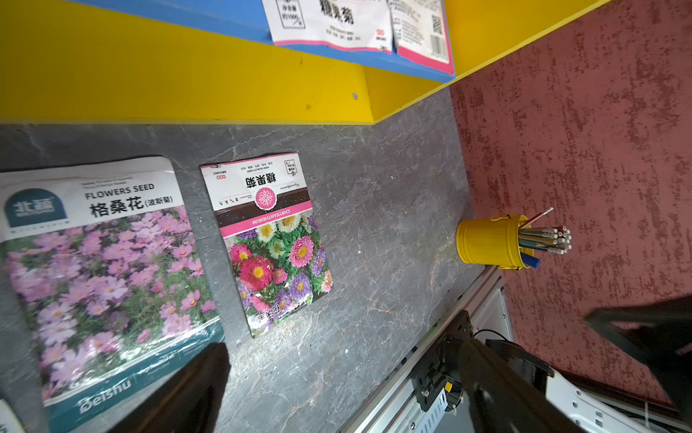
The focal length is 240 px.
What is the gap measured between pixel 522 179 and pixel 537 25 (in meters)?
0.424

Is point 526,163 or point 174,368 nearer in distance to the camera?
point 174,368

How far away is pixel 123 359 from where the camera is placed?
0.189 m

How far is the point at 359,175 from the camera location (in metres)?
0.368

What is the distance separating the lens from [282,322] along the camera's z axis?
0.277 m

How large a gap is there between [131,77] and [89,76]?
2.5 cm

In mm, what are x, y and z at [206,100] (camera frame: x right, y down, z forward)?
(-134, -105, 238)

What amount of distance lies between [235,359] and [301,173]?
0.203m

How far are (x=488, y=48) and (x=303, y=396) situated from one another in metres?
0.413

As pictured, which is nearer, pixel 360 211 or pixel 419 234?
pixel 360 211

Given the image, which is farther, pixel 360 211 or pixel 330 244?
pixel 360 211

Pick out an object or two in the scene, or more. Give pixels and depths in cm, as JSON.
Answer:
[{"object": "mixed-flower seed packet", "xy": [275, 243], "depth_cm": 27.9}]

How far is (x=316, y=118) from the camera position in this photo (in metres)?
0.316

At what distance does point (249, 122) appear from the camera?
267 mm

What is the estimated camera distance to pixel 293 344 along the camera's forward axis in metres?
0.283

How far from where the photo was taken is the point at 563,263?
549 millimetres

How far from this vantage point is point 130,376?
0.192 metres

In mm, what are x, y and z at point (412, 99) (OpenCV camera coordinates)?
(91, -143, 324)
